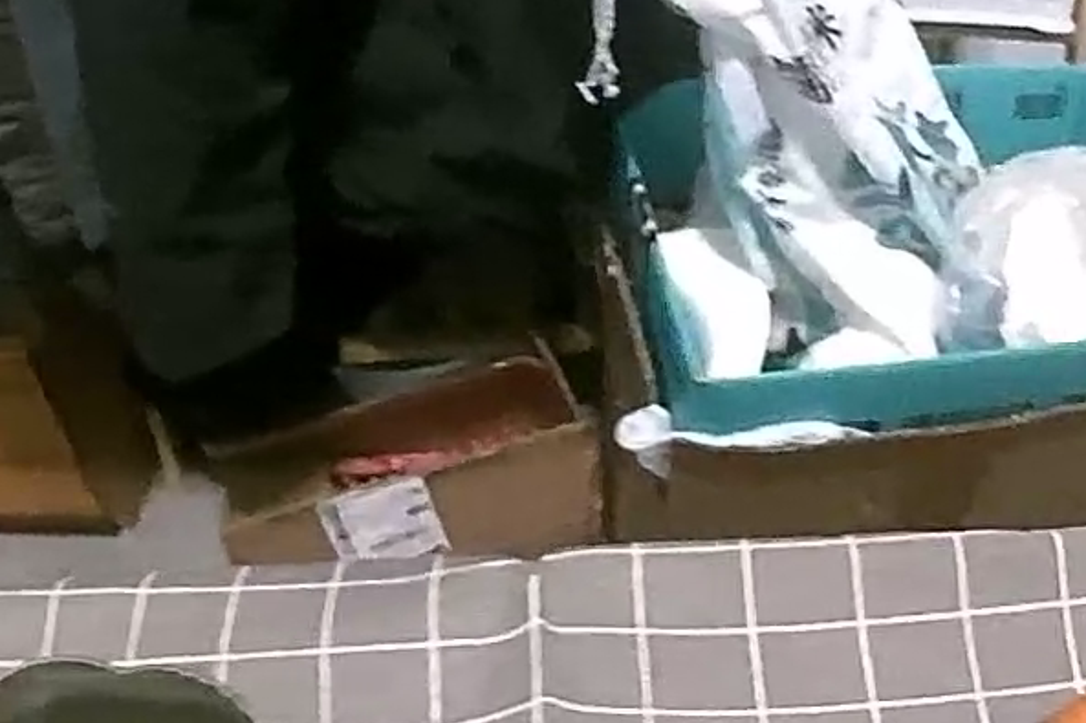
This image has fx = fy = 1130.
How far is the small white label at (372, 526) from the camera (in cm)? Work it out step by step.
Real size ≈ 7.7 cm
Endpoints: (329, 538), (435, 510)
Apparent size = √((435 - 329)² + (538 - 510)²) = 110 px
Depth = focal length × real size / apparent size = 1130 × 7.7 / 110 = 79.1 cm
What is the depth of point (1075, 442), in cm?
61.7
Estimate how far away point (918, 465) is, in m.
0.602
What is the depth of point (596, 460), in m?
0.800
